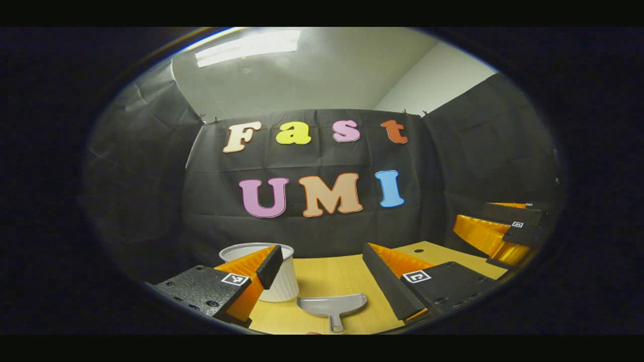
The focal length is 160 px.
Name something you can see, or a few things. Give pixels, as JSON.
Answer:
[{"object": "white ribbed garbage bin", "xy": [282, 279]}, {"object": "grey dustpan", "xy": [333, 305]}, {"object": "desk", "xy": [327, 279]}]

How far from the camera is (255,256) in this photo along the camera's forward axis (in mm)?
96

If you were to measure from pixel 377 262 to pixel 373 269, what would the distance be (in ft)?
0.040

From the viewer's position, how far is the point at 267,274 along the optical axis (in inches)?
3.40

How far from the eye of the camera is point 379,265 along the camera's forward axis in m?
0.088

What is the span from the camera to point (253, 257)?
0.094m

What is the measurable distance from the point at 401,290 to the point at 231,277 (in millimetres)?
85

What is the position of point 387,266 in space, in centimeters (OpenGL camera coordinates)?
(4.0, -5.9, -8.0)

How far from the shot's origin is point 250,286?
62mm

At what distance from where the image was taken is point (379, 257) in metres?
0.095

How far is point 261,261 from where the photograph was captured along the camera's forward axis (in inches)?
3.61

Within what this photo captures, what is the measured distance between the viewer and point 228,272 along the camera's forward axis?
0.225 ft

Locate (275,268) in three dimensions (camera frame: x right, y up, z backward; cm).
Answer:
(-3.6, -7.6, -10.3)
